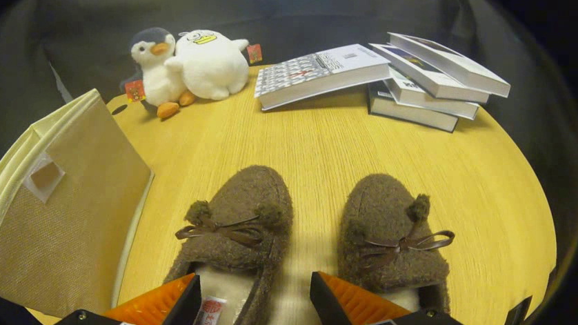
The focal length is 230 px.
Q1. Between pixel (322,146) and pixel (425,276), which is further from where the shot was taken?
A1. Pixel (322,146)

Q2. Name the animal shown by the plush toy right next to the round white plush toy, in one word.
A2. Penguin

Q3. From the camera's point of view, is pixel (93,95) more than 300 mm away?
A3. No

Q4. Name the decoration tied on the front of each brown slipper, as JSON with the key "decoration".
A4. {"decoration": "bow"}

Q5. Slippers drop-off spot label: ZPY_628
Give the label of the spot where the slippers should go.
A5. ZPY_628

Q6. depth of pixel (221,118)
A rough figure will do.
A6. ~399 mm

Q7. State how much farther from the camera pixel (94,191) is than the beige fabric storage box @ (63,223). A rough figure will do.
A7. ~53 mm

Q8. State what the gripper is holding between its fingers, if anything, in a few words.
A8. Nothing

